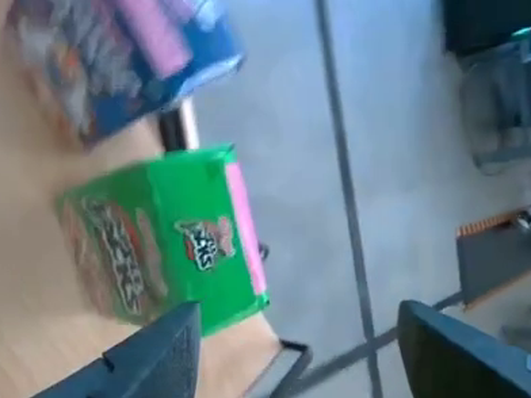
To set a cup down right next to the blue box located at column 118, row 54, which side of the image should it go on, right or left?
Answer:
left
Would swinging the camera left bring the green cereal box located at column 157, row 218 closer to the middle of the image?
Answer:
yes
